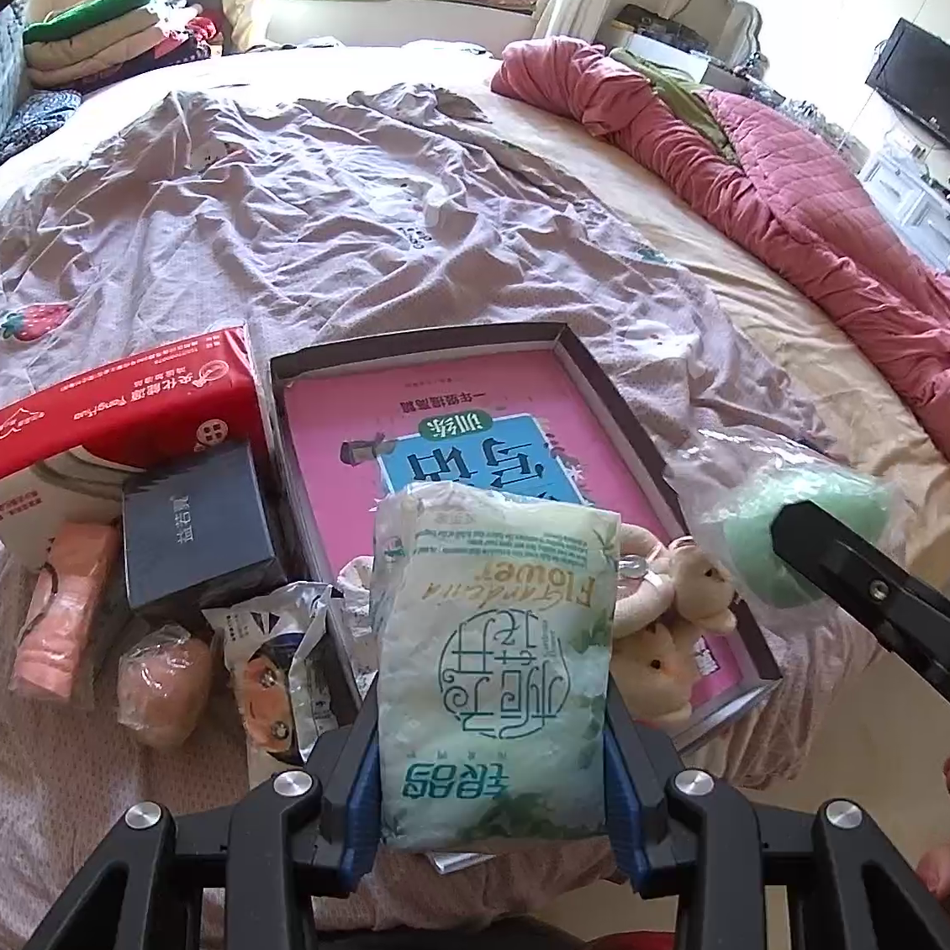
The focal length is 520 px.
If a sensor reports each object's distance from the lens in meters, which reading would be higher, the pale green tissue pack or the wrapped peach ball? the wrapped peach ball
If the wrapped peach ball were shoved to the right across the picture, would it head toward the edge or the middle? the middle
If someone looks at a mirrored copy of this photo, which side, left or right, should they search for the wrapped peach ball? right
Suppose the pale green tissue pack and the wrapped peach ball were shifted, keeping their distances from the camera, so it looked straight through both. Which would be in front, the pale green tissue pack or the wrapped peach ball? the pale green tissue pack
Which way should a virtual pan shift the view, left or right, so that the plush rabbit drifts toward the centre? right
To tow the plush rabbit farther from the pale green tissue pack, which way should the robot drag it, right or left? right
